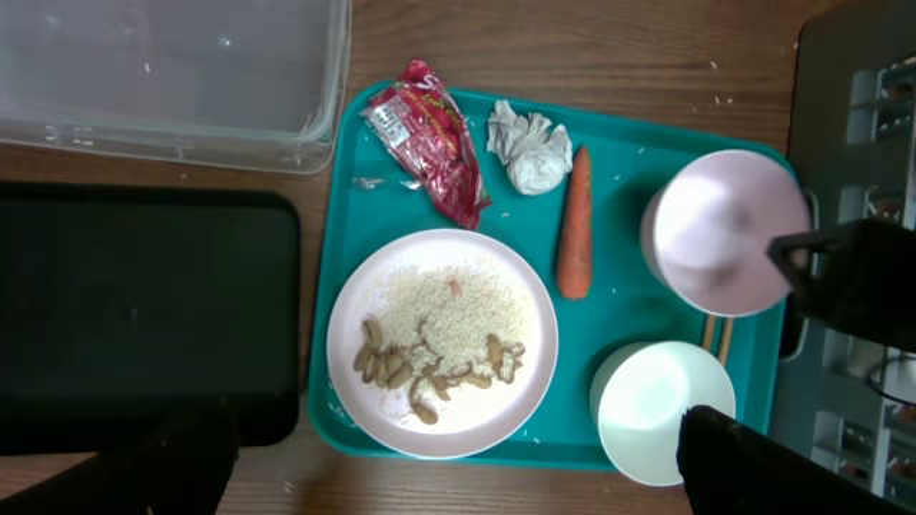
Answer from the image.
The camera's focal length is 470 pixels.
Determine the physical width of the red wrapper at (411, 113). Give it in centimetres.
Roughly 5.9 centimetres
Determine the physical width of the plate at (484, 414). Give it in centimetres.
Roughly 18.7 centimetres
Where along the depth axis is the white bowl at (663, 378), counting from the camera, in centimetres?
Roughly 39.8 centimetres
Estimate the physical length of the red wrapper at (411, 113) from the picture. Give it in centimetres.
Roughly 11.7 centimetres
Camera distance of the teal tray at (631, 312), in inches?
Roughly 16.4 inches
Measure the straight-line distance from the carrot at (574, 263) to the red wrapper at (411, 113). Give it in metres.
Roughly 0.178 metres
